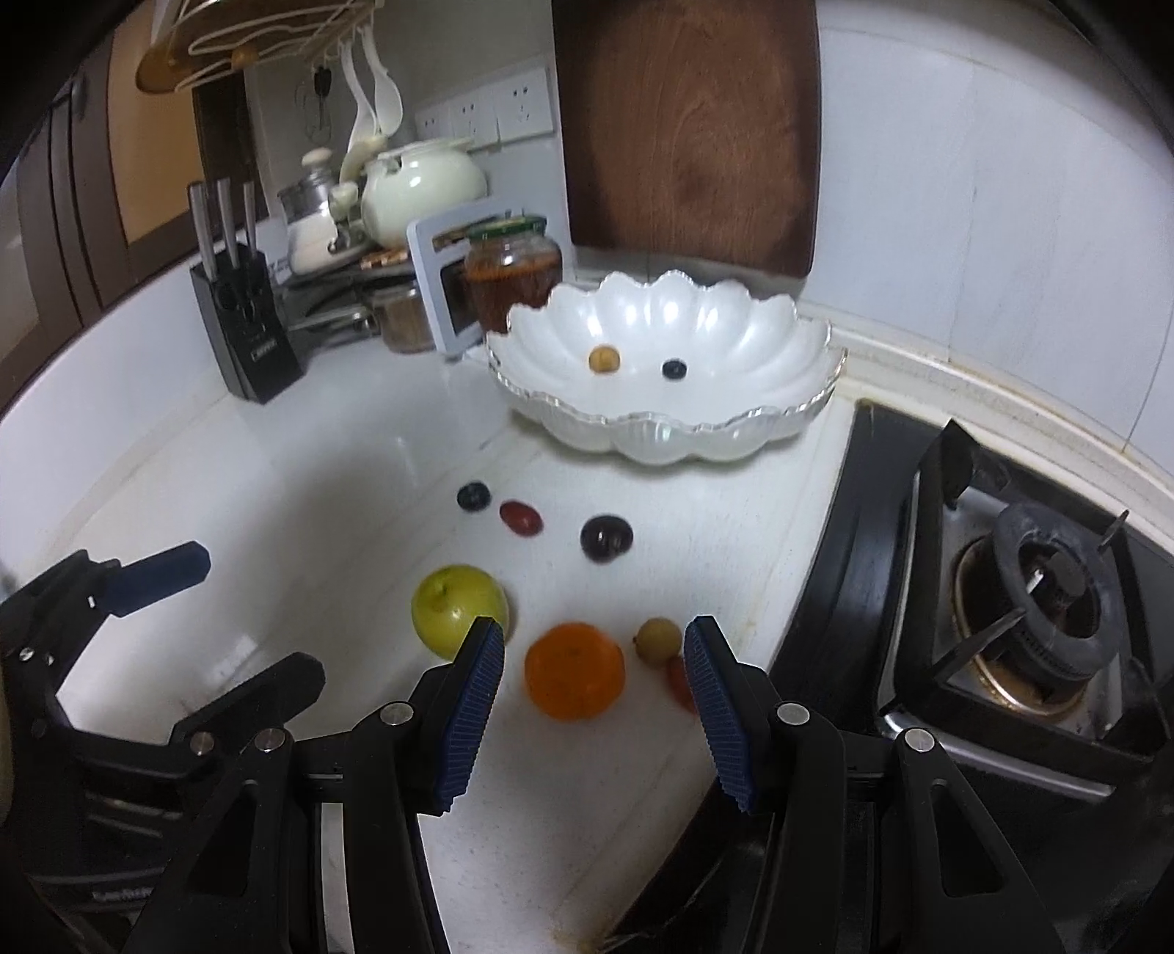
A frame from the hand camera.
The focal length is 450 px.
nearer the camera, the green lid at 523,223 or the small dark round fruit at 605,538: the small dark round fruit
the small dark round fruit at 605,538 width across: 3 cm
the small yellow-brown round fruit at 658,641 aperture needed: 2 cm
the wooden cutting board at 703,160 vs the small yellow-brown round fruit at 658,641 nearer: the small yellow-brown round fruit
